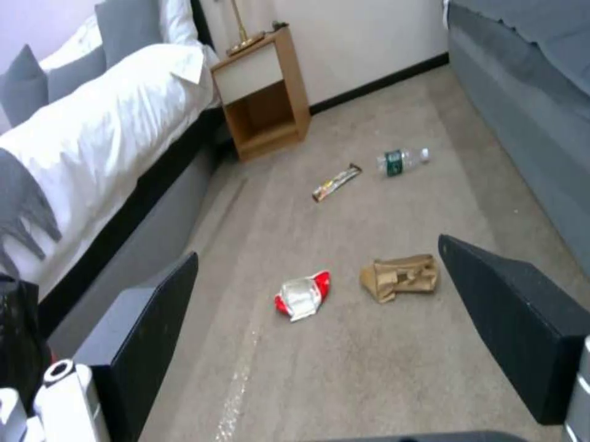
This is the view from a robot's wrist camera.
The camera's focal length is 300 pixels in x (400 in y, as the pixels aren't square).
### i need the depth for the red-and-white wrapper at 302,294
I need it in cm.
78.8

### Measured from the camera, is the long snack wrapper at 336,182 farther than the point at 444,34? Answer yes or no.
No

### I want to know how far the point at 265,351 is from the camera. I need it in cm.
74.4

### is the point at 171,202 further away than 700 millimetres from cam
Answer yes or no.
Yes

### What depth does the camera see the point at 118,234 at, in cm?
104.4

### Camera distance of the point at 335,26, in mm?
1702

